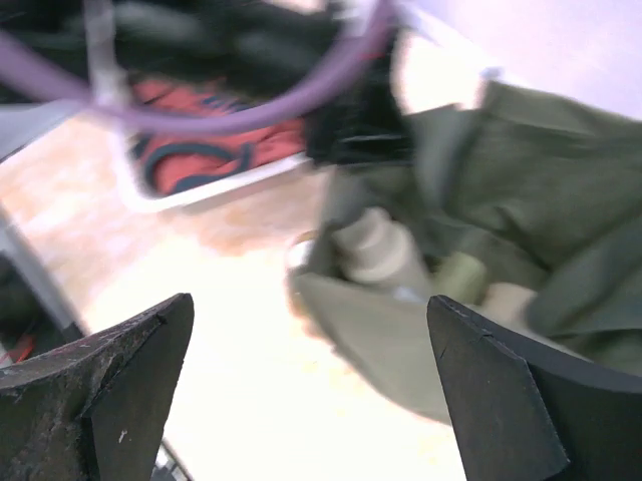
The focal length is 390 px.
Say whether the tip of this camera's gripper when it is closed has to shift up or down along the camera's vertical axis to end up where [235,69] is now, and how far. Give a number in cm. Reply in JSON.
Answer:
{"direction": "up", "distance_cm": 10.9}

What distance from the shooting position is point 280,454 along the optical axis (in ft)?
1.466

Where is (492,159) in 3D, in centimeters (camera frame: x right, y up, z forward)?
(16.0, 7.9, 36.5)

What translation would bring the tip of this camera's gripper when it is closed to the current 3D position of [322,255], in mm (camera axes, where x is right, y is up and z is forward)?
(5, 12, 151)

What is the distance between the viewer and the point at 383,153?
0.276m

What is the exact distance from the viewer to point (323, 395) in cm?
47.0

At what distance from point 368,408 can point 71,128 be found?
2.005 feet

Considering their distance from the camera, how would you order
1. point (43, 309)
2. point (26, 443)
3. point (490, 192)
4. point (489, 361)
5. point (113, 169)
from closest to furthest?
point (26, 443), point (489, 361), point (490, 192), point (43, 309), point (113, 169)

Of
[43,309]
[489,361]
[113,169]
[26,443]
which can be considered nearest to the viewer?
[26,443]

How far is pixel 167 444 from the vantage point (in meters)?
0.452

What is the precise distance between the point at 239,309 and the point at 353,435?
0.207 meters

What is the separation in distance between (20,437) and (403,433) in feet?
1.503

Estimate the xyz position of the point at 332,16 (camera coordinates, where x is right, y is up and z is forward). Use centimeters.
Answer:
(0.6, 11.9, 20.4)

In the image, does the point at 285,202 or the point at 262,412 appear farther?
the point at 285,202

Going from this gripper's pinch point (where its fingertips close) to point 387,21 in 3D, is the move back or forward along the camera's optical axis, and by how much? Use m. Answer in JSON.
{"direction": "forward", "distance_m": 0.039}

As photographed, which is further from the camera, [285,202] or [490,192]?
[285,202]

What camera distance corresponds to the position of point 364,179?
308 millimetres

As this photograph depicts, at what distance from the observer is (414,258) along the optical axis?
35.9cm

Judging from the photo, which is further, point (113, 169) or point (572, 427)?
point (113, 169)

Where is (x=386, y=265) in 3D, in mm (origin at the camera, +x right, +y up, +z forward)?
(56, -18, 334)

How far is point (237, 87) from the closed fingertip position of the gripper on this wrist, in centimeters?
12.5

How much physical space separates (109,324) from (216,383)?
16.2cm

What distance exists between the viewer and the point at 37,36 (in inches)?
6.22

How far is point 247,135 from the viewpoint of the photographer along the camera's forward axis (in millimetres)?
484

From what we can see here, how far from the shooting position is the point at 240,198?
1.861 ft

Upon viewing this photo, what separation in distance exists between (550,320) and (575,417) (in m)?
0.334

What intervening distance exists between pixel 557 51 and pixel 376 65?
0.512 m
